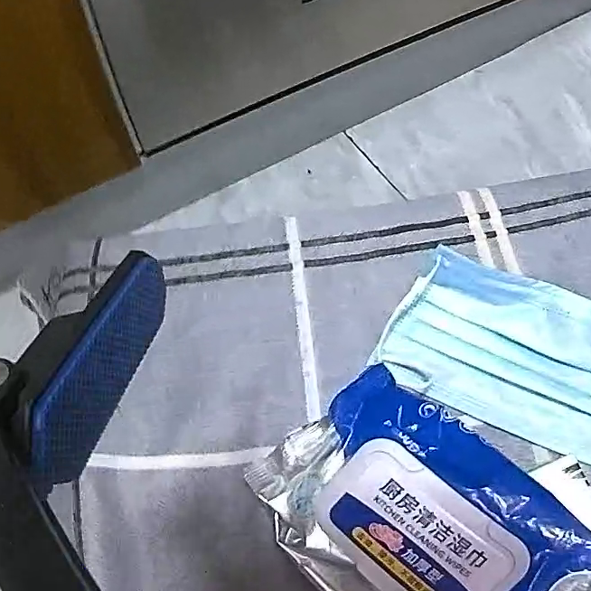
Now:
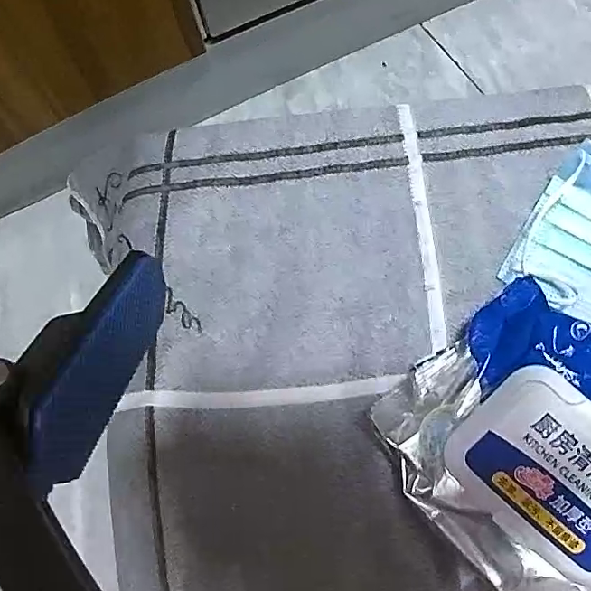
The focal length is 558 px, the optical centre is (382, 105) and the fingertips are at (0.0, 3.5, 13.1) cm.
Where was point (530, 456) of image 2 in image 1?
[381, 515]
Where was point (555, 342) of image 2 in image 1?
[400, 419]
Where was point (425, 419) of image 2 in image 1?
[291, 482]
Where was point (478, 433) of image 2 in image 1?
[338, 494]
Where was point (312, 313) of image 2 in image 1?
[207, 394]
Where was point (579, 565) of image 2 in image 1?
out of view
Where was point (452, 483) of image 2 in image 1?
[321, 536]
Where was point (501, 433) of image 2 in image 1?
[355, 494]
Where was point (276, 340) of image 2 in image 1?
[178, 415]
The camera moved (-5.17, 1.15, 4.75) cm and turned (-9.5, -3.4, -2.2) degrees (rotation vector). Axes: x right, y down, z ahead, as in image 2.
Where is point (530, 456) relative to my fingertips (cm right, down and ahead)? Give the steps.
Same point in image 1: (381, 515)
Lens distortion: too large to triangulate
Depth ≈ 17.8 cm
Right of the camera ≈ 5.7 cm
Down from the camera ≈ 13.5 cm
From the fingertips = (right, down, depth) − fingertips = (5.7, 13.5, 17.8) − (0.0, 3.5, 13.1) = (5.7, 10.0, 4.7) cm
Between the fingers? no
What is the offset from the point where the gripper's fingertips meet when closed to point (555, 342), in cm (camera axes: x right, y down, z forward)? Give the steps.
Same point in image 1: (400, 419)
Lens distortion: too large to triangulate
Depth ≈ 20.9 cm
Right of the camera ≈ 7.2 cm
Down from the camera ≈ 9.8 cm
From the fingertips = (right, down, depth) − fingertips = (7.2, 9.8, 20.9) − (0.0, 3.5, 13.1) = (7.2, 6.3, 7.8) cm
Between the fingers? no
